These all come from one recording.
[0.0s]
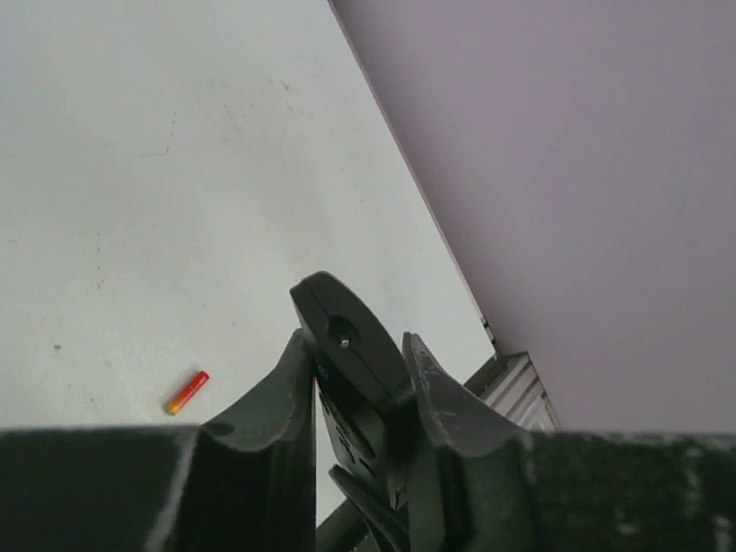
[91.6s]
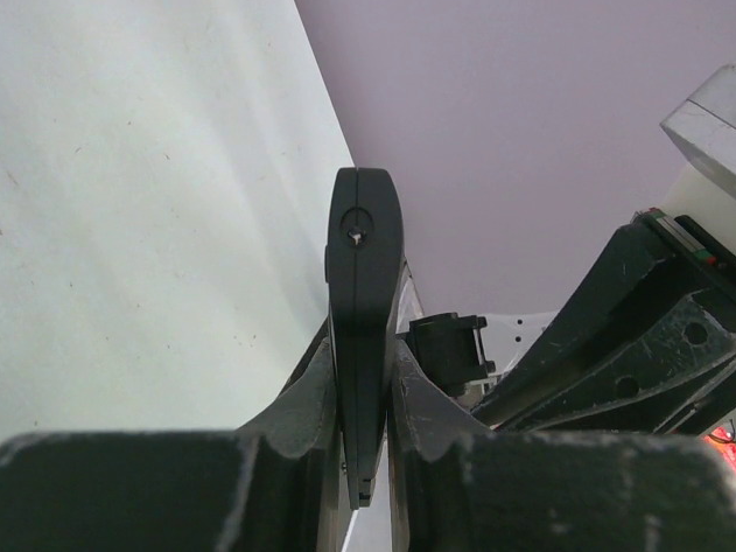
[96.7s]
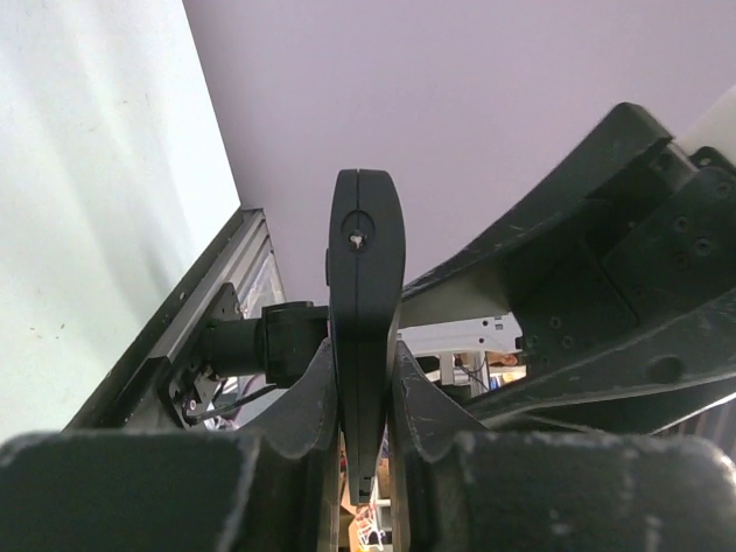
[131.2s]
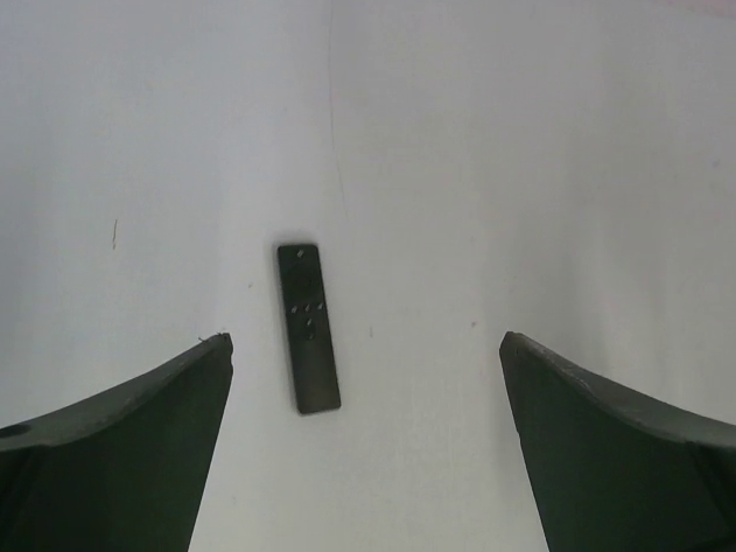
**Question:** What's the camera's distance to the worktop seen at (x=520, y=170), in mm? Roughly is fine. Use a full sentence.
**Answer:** The worktop seen at (x=520, y=170) appears at a camera distance of 497 mm.

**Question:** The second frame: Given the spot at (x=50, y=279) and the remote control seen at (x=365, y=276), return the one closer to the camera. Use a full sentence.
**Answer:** For the spot at (x=50, y=279) versus the remote control seen at (x=365, y=276), closer to the camera is the remote control seen at (x=365, y=276).

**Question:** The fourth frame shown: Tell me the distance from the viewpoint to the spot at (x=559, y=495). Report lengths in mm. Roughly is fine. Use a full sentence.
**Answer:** Along the camera's viewing axis, the spot at (x=559, y=495) is 102 mm out.

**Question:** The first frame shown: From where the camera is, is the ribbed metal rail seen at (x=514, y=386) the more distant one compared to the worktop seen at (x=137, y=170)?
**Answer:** yes

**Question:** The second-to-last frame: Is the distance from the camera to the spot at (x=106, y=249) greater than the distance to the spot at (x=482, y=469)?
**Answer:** yes

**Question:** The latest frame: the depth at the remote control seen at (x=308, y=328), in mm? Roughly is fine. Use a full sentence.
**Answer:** From the lens, the remote control seen at (x=308, y=328) is about 400 mm away.

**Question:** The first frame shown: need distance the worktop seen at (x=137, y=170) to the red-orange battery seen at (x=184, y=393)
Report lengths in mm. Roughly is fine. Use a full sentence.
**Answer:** The distance of the worktop seen at (x=137, y=170) from the red-orange battery seen at (x=184, y=393) is about 213 mm.

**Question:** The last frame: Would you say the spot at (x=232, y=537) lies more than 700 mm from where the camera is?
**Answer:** no

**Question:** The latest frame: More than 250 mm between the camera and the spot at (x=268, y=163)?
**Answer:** yes

